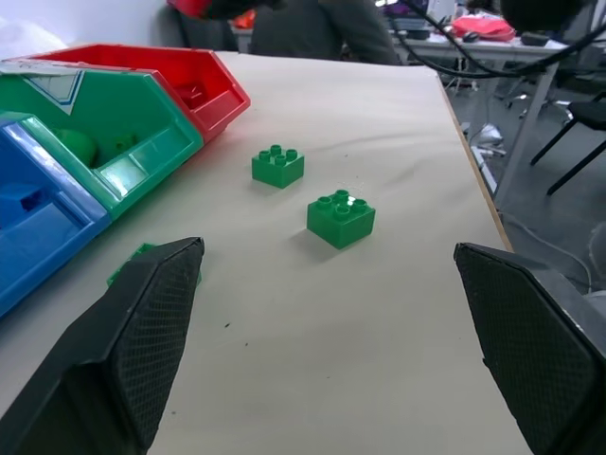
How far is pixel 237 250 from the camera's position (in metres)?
0.233

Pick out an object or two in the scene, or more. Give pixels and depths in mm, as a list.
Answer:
- green bin [133,166]: 238 mm

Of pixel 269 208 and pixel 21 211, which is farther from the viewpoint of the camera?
pixel 269 208

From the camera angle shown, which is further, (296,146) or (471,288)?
(296,146)

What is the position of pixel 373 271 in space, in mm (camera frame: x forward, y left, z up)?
(220, -42, -25)

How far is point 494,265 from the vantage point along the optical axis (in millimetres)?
82

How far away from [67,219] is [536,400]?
0.655ft

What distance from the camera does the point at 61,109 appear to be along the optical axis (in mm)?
306

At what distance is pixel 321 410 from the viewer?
14.6 cm

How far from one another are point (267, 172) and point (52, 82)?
0.622 ft

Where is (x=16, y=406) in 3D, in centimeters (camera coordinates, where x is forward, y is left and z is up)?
(5.2, 4.0, -2.5)

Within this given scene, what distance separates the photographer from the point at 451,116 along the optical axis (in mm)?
470

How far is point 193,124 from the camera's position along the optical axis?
0.999 feet

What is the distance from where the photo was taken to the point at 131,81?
0.285 meters

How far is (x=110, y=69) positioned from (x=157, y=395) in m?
0.297

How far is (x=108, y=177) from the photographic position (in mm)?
218

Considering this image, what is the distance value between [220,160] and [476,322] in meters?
0.288
